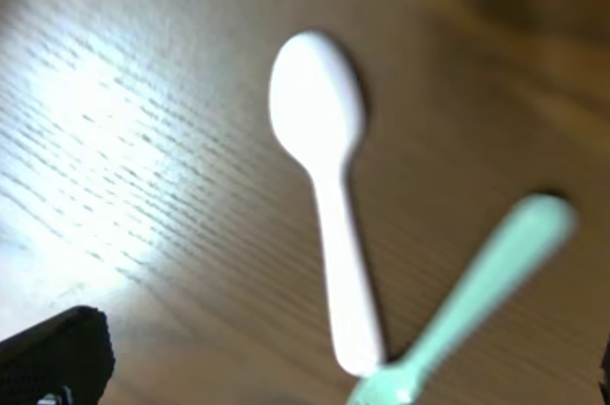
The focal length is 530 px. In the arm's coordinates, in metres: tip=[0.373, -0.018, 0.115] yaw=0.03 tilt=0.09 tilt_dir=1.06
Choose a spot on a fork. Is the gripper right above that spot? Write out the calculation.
Fork: at (536, 227)
Where the gripper would land: (339, 144)
Offset right in the picture ~ 0.083 m
Offset up in the picture ~ -0.039 m
Picture right, in the arm's axes = (cos(yaw), sin(yaw)) = (cos(0.03), sin(0.03)) = (1.000, 0.030)
Picture up, in the arm's axes = (-sin(yaw), cos(yaw)) = (-0.030, 1.000)
Move = offset right * picture right + offset up * picture up = 0.083 * (1.000, 0.030) + (-0.039) * (-0.030, 1.000) = (0.084, -0.037) m
Goal = tip + move = (0.373, -0.018) + (0.084, -0.037) = (0.457, -0.055) m
Distance to move = sqrt(0.084**2 + (-0.037)**2) = 0.092 m
Lined up (within 0.02 m)? 0.092 >= 0.02, so no
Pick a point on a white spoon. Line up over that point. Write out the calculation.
White spoon: at (315, 93)
Where the gripper would land: (339, 144)
Offset right in the picture ~ -0.009 m
Offset up in the picture ~ 0.020 m
Picture right, in the arm's axes = (cos(yaw), sin(yaw)) = (cos(0.03), sin(0.03)) = (1.000, 0.030)
Picture up, in the arm's axes = (-sin(yaw), cos(yaw)) = (-0.030, 1.000)
Move = offset right * picture right + offset up * picture up = -0.009 * (1.000, 0.030) + 0.020 * (-0.030, 1.000) = (-0.010, 0.020) m
Goal = tip + move = (0.373, -0.018) + (-0.010, 0.020) = (0.363, 0.002) m
Distance to move = sqrt((-0.010)**2 + 0.020**2) = 0.022 m
Lined up before moving (within 0.02 m)? 0.022 >= 0.02, so no
